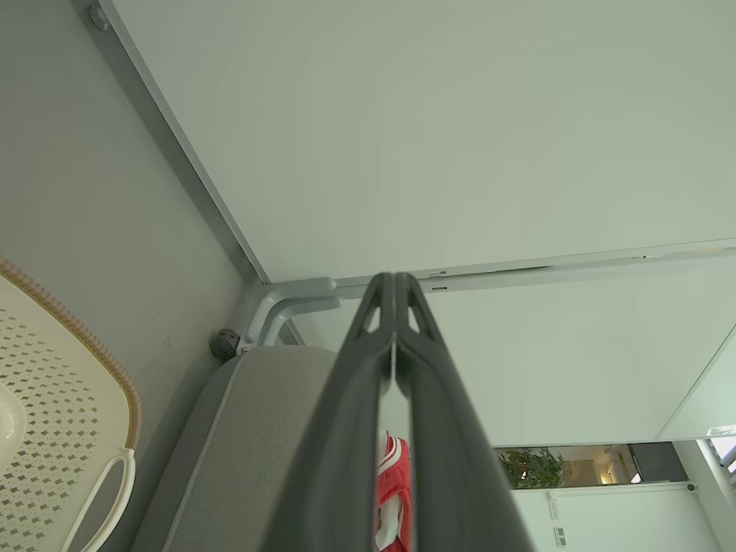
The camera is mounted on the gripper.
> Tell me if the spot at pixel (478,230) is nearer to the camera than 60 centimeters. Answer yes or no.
no
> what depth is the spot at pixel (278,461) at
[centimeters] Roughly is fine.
Approximately 54 centimeters.
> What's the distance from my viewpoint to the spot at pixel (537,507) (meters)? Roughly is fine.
3.42 meters from the camera.
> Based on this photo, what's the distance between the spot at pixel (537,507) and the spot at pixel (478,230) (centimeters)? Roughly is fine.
Around 374 centimeters, point to point.
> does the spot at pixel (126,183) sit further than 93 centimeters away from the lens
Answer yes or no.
no
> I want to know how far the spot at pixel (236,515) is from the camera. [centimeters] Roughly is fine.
Somewhere near 50 centimeters.
